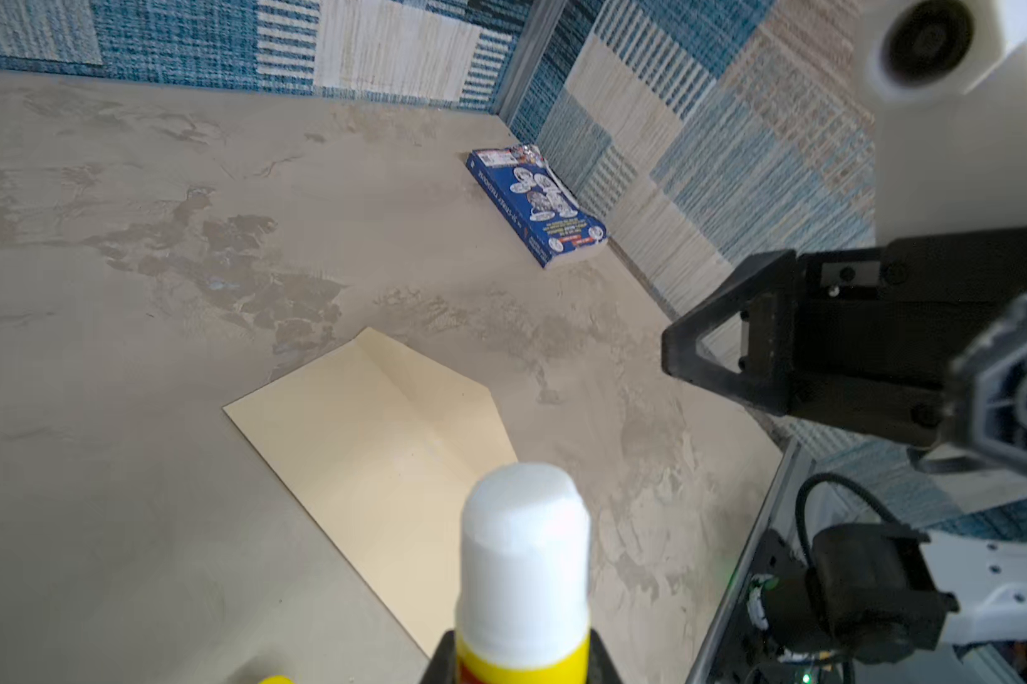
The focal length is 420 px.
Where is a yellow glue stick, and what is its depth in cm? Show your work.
Pixel: (526, 520)
Opposite edges: (457, 606), (588, 608)
Span in the image = sqrt((588 - 457)**2 + (608 - 606)**2) = 131 px
Actual span ~ 2.2 cm
Depth = focal length * actual span / span in the image = 420 * 2.2 / 131 = 7.1 cm
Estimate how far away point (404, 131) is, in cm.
58.5
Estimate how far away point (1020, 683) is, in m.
0.562
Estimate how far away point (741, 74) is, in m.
0.551
